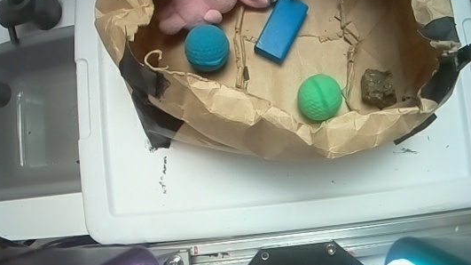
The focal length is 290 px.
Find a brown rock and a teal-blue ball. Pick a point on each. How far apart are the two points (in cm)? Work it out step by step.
Brown rock: at (379, 87), depth ≈ 25.2 cm
Teal-blue ball: at (207, 48), depth ≈ 24.2 cm
Gap across the image ≈ 15.0 cm
Depth gap = 25.2 − 24.2 = 1.0 cm
Total distance = √(gap across the image² + depth gap²) = √(15.0² + 1.0²) = 15.0 cm
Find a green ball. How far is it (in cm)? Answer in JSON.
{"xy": [319, 97], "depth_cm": 24.4}
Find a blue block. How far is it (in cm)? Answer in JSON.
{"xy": [283, 28], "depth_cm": 26.2}
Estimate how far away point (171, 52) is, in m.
0.263
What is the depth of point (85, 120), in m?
0.270
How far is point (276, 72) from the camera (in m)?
0.270
